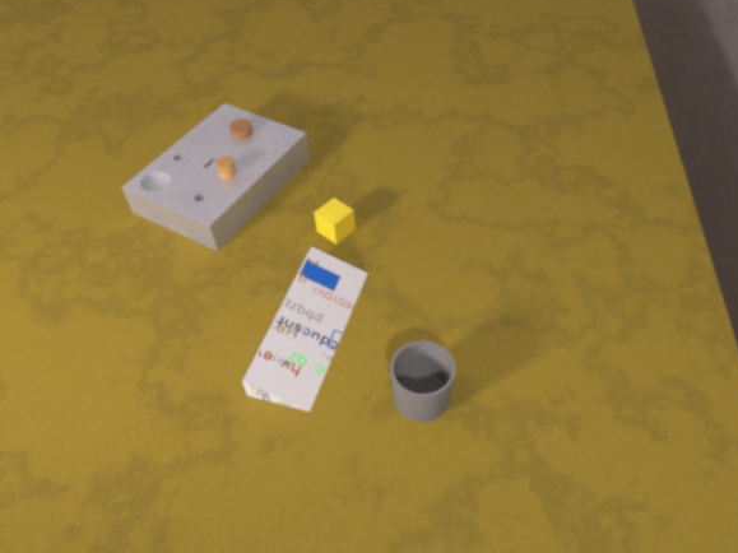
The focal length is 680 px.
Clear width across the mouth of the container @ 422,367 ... 1.8 inches
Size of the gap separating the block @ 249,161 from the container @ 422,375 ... 9.0 inches
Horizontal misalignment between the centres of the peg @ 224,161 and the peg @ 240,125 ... 2.6 inches
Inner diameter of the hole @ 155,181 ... 1.1 inches
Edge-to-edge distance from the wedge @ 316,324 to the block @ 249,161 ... 3.5 inches
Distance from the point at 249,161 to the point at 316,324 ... 8.1 inches
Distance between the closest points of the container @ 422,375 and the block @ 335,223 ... 6.4 inches
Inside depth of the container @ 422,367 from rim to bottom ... 1.5 inches
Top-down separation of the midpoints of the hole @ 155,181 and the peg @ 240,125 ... 4.2 inches
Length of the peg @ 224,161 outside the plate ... 0.6 inches
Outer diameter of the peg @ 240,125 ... 0.9 inches
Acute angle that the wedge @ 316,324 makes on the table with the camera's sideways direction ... 72 deg
